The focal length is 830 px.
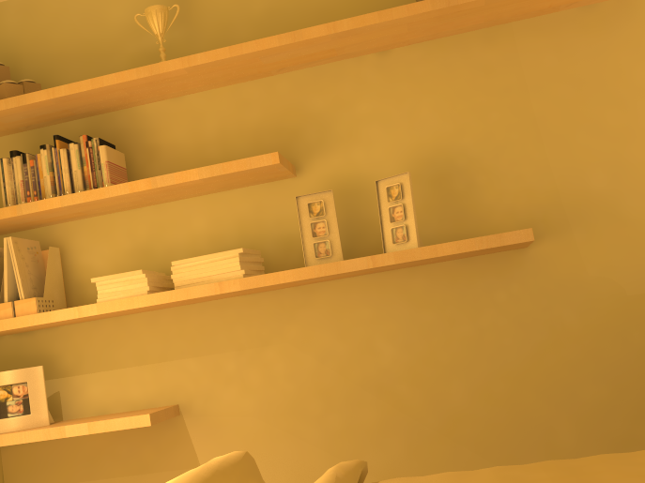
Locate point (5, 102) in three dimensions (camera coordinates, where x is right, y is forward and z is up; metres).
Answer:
(-1.16, 2.97, 0.51)

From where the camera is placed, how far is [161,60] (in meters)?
3.21

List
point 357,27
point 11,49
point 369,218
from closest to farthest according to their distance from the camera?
point 357,27
point 369,218
point 11,49

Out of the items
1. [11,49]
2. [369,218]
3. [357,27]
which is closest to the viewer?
[357,27]

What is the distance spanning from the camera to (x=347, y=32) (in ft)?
9.22

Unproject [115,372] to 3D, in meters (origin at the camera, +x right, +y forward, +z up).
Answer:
(-0.79, 3.14, -0.50)

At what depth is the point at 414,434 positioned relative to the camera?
2.94 meters

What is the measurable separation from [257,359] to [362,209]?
670mm

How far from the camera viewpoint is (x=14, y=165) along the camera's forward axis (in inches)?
120

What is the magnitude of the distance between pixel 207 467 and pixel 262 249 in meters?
1.41

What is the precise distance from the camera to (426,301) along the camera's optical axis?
2.97m

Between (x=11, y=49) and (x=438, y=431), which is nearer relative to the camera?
(x=438, y=431)

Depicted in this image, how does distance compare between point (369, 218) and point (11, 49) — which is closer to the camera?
point (369, 218)

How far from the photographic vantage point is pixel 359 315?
3006 mm

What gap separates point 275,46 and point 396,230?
2.46ft

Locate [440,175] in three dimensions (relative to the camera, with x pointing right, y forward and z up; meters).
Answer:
(0.42, 3.00, 0.23)

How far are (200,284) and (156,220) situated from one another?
434 millimetres

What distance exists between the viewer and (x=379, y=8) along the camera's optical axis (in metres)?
3.08

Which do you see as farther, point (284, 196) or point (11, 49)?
point (11, 49)

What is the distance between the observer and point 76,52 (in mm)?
3273

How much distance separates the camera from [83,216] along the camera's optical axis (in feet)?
10.3

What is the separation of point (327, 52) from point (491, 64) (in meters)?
0.59

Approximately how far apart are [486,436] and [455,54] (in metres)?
1.35
